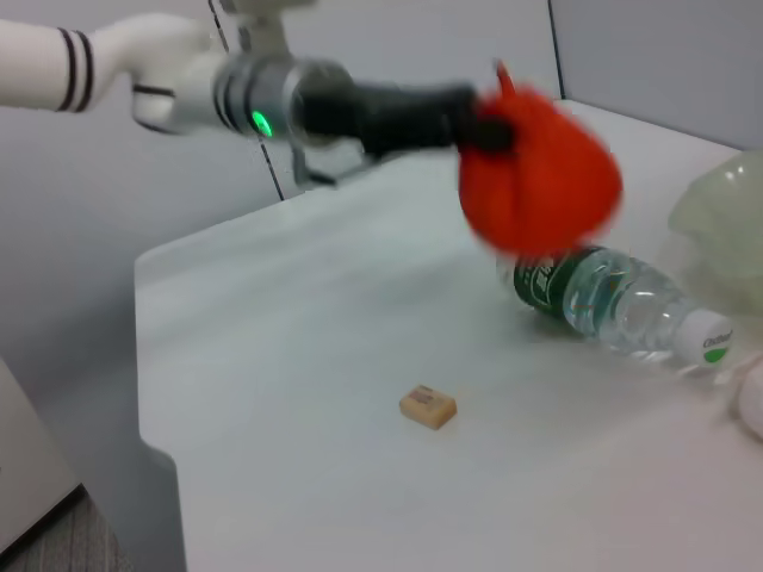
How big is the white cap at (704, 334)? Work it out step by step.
Physical size: about 3.1 cm
Edges: (693, 362), (713, 313)
Size in the image = sqrt((713 - 693)^2 + (362 - 313)^2) = 53 px
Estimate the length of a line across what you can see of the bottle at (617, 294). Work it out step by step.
Physical size: about 5.7 cm
Edges: (598, 339), (634, 258)
Size in the image = sqrt((634 - 598)^2 + (339 - 258)^2) = 89 px
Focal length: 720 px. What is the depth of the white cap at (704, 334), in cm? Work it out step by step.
Distance from the camera = focal length * physical size / size in the image = 720 * 3.1 / 53 = 42.1 cm
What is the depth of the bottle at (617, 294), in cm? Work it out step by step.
Distance from the camera = focal length * physical size / size in the image = 720 * 5.7 / 89 = 46.1 cm
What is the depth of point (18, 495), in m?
1.61
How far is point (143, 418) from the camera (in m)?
0.56
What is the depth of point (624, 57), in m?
0.82
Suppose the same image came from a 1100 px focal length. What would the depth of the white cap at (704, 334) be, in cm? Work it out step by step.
Distance from the camera = focal length * physical size / size in the image = 1100 * 3.1 / 53 = 64.3 cm
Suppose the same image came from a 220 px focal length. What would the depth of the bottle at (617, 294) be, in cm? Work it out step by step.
Distance from the camera = focal length * physical size / size in the image = 220 * 5.7 / 89 = 14.1 cm
